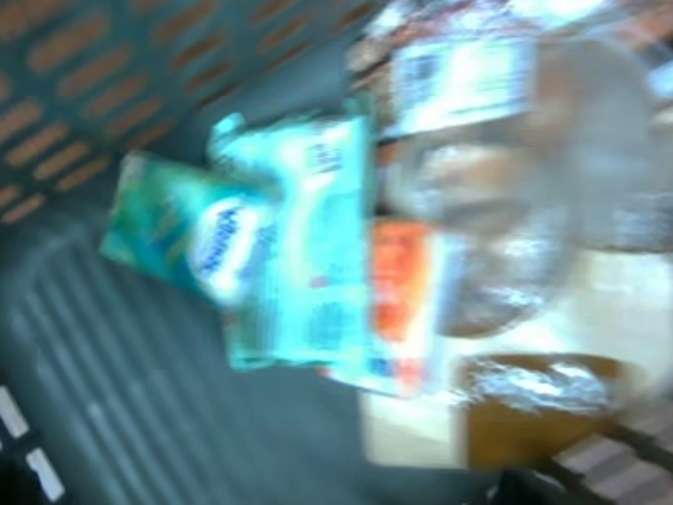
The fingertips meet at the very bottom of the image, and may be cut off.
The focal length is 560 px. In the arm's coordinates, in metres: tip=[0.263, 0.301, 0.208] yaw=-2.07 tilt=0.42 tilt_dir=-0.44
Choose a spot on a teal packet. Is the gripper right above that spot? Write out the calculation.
Teal packet: at (297, 326)
Going straight down, the gripper lands at: (266, 360)
Gap right in the picture ~ 0.013 m
Gap up in the picture ~ 0.016 m
Picture right, in the arm's axes = (cos(yaw), sin(yaw)) = (cos(-2.07), sin(-2.07)) = (-0.479, -0.878)
Picture up, in the arm's axes = (-sin(yaw), cos(yaw)) = (0.878, -0.479)
Move = gap right * picture right + gap up * picture up = 0.013 * (-0.479, -0.878) + 0.016 * (0.878, -0.479) = (0.008, -0.019) m
Target = tip + move = (0.263, 0.301) + (0.008, -0.019) = (0.271, 0.282) m
Distance to move = sqrt(0.008**2 + (-0.019)**2) = 0.021 m
Lined up (within 0.02 m)? 0.021 >= 0.02, so no
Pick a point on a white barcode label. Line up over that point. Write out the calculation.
White barcode label: at (464, 79)
Going straight down, the gripper lands at: (266, 360)
Gap right in the picture ~ 0.084 m
Gap up in the picture ~ 0.123 m
Picture right, in the arm's axes = (cos(yaw), sin(yaw)) = (cos(-2.07), sin(-2.07)) = (-0.479, -0.878)
Picture up, in the arm's axes = (-sin(yaw), cos(yaw)) = (0.878, -0.479)
Move = gap right * picture right + gap up * picture up = 0.084 * (-0.479, -0.878) + 0.123 * (0.878, -0.479) = (0.068, -0.133) m
Target = tip + move = (0.263, 0.301) + (0.068, -0.133) = (0.331, 0.168) m
Distance to move = sqrt(0.068**2 + (-0.133)**2) = 0.149 m
Lined up before moving (within 0.02 m)? 0.149 >= 0.02, so no
